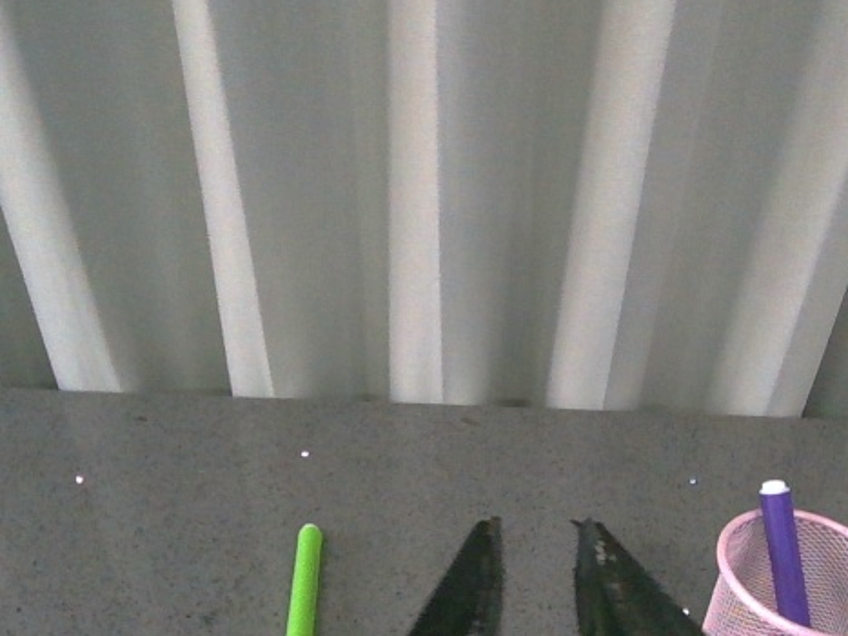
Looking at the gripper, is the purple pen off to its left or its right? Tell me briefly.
right
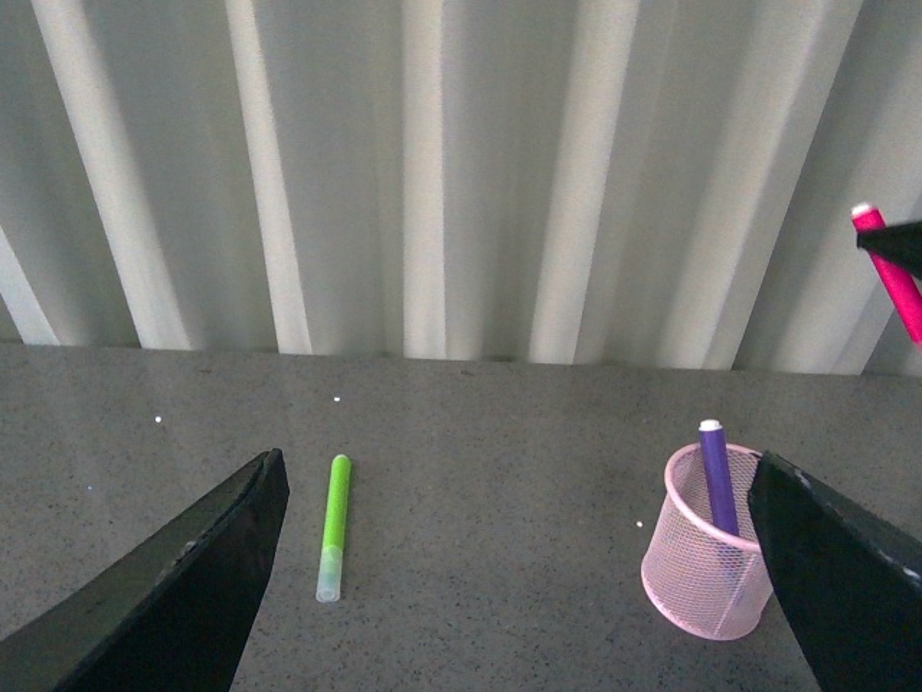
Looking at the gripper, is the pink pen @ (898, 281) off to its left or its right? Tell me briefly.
right
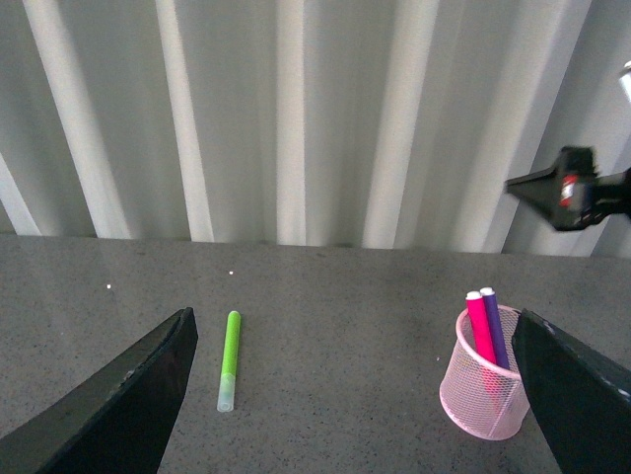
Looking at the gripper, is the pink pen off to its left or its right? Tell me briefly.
right
